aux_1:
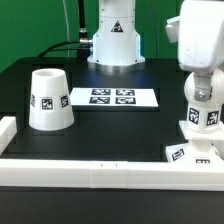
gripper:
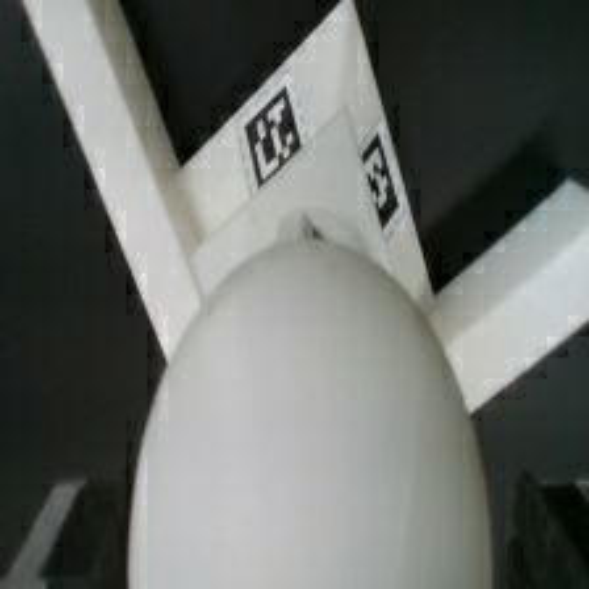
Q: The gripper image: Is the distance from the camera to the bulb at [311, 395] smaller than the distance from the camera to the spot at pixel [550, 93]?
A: yes
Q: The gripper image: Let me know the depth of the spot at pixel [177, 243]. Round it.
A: approx. 7 inches
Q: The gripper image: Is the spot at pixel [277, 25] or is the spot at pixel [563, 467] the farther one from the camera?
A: the spot at pixel [563, 467]
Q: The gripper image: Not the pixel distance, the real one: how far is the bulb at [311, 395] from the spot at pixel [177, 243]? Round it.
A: approx. 5 inches
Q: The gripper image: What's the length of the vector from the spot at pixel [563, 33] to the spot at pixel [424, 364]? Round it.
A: approx. 6 inches
